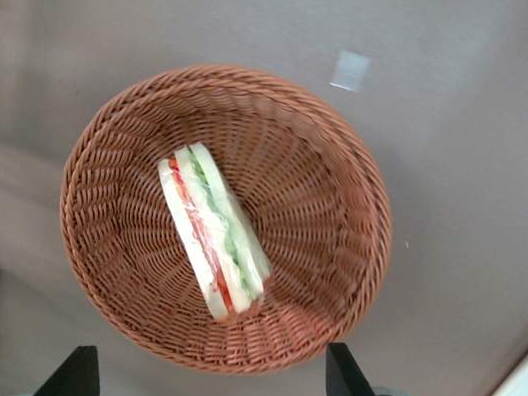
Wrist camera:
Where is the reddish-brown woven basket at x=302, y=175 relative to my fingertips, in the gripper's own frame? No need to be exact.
Right: 7 cm; up: 5 cm; forward: 20 cm.
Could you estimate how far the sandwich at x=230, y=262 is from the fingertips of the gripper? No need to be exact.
Approximately 12 cm.
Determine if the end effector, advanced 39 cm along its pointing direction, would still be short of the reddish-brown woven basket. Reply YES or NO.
NO.
